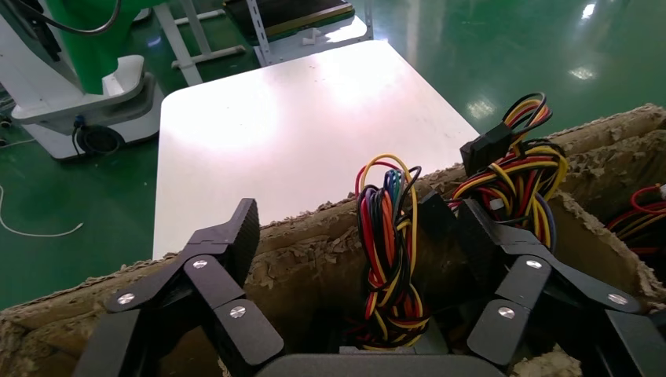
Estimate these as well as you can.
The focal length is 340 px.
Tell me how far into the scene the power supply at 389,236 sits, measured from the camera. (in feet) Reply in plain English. The power supply at 389,236 sits about 0.5 feet away.
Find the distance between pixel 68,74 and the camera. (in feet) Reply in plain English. It's 5.0 feet away.
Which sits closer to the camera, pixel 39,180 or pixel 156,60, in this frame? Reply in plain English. It looks like pixel 39,180 is nearer.
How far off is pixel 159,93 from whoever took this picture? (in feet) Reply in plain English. Its depth is about 6.1 feet.
